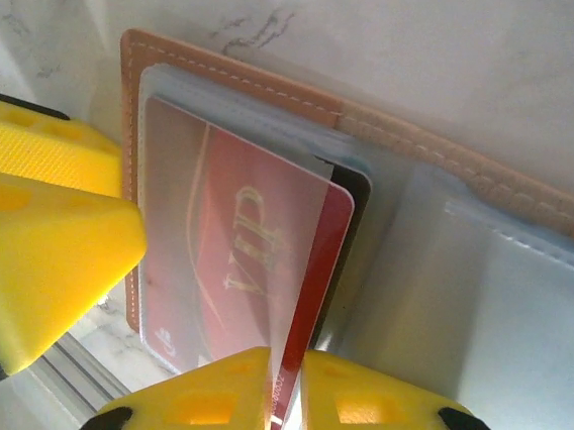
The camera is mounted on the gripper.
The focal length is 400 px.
Prompt: distance camera the black card at <359, 197>
Response: 6.8cm

Prompt: Q: distance between the black card at <359, 197> and the tan leather card holder at <415, 146>?
Response: 1.4cm

Prompt: Checking: how far is the tan leather card holder at <415, 146> from my camera right now?
Response: 7.0cm

Prompt: How far is the spot at <369, 185> located from the red credit card at <233, 262>?
Response: 3.9cm

Prompt: please estimate depth for the red credit card at <233, 262>
Response: 9.1cm

Prompt: What's farther from the viewpoint: the spot at <106, 34> or the spot at <206, 5>?
Response: the spot at <106, 34>

